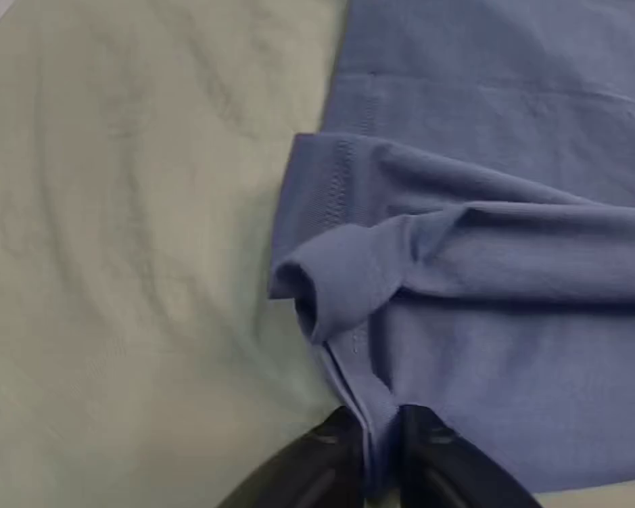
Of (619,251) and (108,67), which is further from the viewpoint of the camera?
(108,67)

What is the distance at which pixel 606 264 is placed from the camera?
4.32 inches

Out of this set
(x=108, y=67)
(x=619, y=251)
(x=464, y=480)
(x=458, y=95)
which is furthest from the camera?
(x=108, y=67)

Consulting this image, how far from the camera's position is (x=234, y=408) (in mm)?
133

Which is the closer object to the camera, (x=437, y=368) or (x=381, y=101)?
(x=437, y=368)

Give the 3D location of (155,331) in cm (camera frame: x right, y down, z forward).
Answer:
(-6.8, 3.1, 15.0)

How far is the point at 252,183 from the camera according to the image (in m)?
0.160

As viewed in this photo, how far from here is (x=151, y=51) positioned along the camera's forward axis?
217 millimetres

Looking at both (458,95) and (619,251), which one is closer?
(619,251)

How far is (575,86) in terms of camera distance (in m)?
0.135

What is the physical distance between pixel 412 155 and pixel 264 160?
6.5cm

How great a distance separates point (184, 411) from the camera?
137 millimetres

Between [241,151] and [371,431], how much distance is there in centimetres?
12.9

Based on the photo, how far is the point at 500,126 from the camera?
0.139 meters

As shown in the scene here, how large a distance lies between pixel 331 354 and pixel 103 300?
113 millimetres

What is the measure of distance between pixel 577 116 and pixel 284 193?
0.425ft

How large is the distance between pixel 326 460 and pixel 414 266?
71 millimetres

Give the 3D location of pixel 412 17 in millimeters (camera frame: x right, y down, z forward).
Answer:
(44, -122, 167)

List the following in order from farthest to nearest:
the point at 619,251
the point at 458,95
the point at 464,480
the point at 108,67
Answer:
the point at 108,67
the point at 458,95
the point at 619,251
the point at 464,480

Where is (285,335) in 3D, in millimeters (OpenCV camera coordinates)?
(-12, 29, 137)

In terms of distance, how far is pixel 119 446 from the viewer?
0.456ft

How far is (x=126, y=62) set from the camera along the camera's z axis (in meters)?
0.220

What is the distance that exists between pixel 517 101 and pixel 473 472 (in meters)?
0.146
